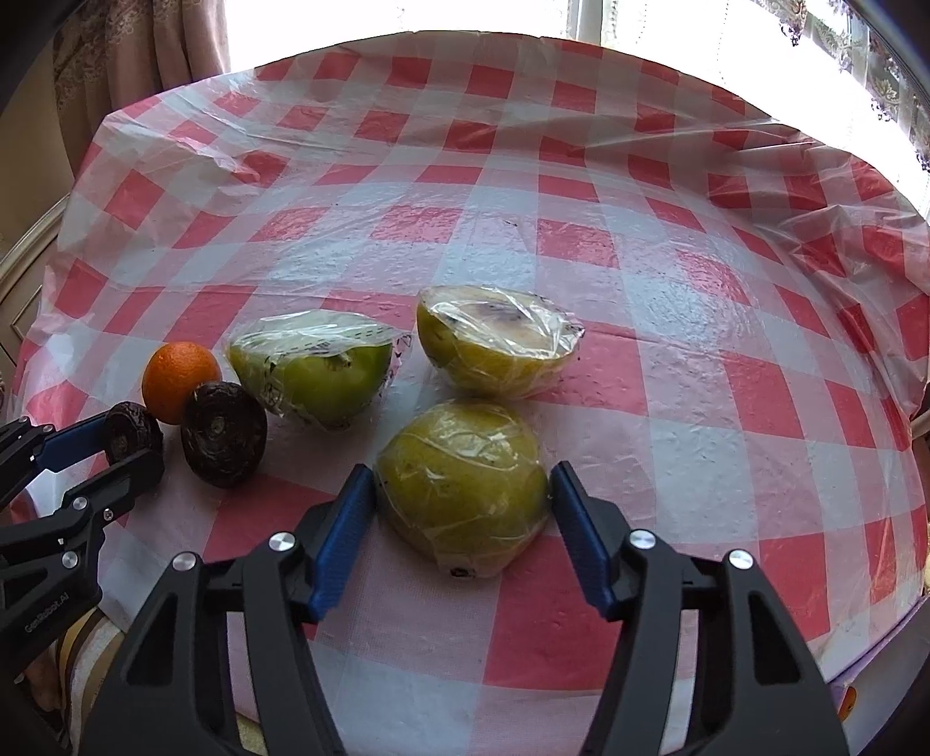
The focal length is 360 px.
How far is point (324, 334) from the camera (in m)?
0.113
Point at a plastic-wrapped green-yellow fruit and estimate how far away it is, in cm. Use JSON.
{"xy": [463, 476], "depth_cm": 10.0}
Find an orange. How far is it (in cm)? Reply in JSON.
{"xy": [179, 366], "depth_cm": 11.5}
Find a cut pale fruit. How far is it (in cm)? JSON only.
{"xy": [318, 366], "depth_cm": 10.4}
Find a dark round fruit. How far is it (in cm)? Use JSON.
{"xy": [224, 426], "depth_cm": 11.5}
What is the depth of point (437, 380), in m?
0.154
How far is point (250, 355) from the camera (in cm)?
10.2
